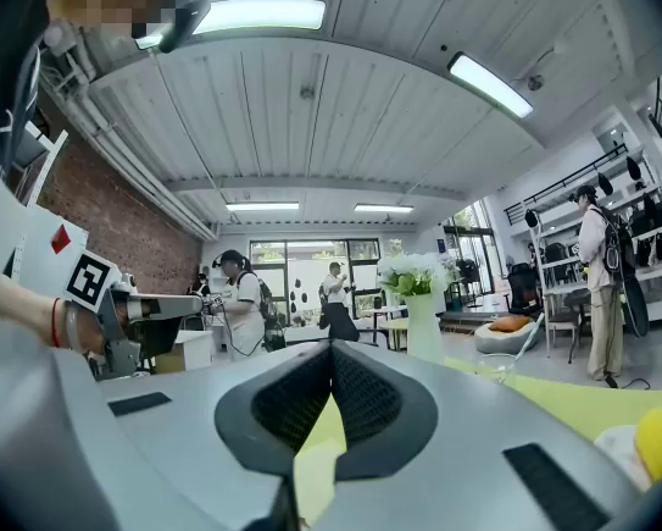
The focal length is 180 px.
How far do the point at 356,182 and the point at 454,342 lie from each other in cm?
331.5

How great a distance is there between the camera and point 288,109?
59.62 inches

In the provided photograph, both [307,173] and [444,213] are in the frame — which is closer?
[307,173]

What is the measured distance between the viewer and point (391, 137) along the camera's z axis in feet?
6.458

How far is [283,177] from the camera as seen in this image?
2637 mm

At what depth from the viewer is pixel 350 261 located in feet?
15.682

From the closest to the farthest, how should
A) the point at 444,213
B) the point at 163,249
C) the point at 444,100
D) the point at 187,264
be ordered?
the point at 444,100
the point at 163,249
the point at 187,264
the point at 444,213

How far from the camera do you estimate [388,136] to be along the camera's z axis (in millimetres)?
1955

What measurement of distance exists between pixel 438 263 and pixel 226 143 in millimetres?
2617

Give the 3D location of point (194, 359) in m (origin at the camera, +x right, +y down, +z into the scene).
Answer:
(-1.218, 0.865, 1.346)

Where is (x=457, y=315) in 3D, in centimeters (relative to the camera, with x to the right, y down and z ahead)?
(292.6, 120.2, 373.1)

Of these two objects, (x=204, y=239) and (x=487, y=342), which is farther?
(x=204, y=239)

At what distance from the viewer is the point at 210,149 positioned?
186.7 cm

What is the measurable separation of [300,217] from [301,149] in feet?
7.083

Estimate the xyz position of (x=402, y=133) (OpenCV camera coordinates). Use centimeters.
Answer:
(92.0, -165.7, 190.3)

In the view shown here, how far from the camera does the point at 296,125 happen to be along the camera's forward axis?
173.7cm

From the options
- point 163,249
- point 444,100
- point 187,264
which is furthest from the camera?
point 187,264

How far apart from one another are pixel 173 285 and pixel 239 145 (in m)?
2.725

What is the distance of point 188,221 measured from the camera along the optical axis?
2.857m

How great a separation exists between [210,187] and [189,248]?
1768 millimetres

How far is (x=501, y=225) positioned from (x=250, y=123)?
264.98 inches

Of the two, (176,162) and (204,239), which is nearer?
(176,162)

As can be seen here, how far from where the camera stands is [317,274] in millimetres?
4639
